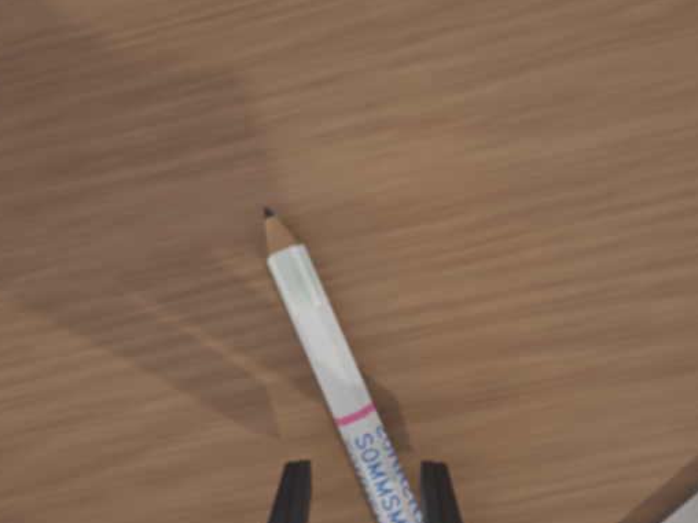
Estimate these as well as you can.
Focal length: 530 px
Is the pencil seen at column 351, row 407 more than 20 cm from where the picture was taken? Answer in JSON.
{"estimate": false}
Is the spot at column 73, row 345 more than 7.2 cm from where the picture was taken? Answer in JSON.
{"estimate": true}
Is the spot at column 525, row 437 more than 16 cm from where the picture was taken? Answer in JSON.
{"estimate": false}
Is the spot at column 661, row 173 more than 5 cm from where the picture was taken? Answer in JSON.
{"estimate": true}
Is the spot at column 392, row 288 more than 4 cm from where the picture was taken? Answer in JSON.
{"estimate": true}
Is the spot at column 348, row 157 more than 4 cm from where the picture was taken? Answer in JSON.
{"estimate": true}
